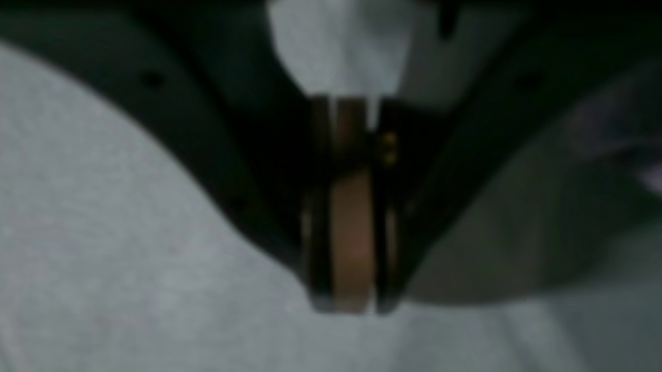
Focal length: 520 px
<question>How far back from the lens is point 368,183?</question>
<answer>92 millimeters</answer>
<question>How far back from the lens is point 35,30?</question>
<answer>49 millimeters</answer>
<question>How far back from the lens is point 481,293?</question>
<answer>126 millimeters</answer>
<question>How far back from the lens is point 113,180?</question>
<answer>137 millimeters</answer>
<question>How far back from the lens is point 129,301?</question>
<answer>134 millimeters</answer>
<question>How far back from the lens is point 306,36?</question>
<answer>137 millimeters</answer>
